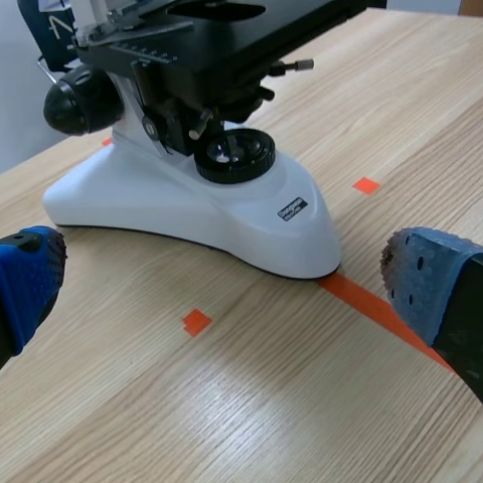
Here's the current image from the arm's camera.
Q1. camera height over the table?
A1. 25.8 cm

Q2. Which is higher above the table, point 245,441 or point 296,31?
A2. point 296,31

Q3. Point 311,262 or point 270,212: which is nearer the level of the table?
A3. point 311,262

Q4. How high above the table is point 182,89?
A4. 17.0 cm

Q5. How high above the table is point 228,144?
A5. 8.6 cm

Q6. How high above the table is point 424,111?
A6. 0.0 cm

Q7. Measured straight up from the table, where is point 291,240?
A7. 4.6 cm

